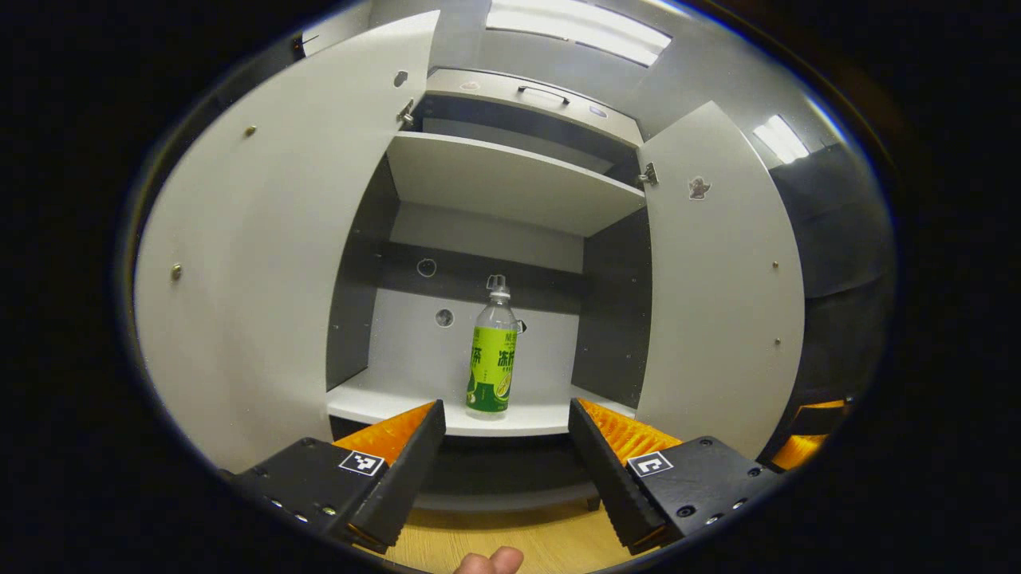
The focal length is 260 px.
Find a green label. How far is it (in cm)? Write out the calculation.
Pixel: (493, 359)
Endpoints: (471, 367), (511, 372)
Span in pixels = sqrt((511 - 471)^2 + (372 - 367)^2) = 40 px
Physical span: about 5.2 cm
Depth = focal length * physical span / span in pixels = 260 * 5.2 / 40 = 33.8 cm
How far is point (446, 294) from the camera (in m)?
0.529
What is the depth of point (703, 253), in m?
0.287
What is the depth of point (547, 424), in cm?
31.0
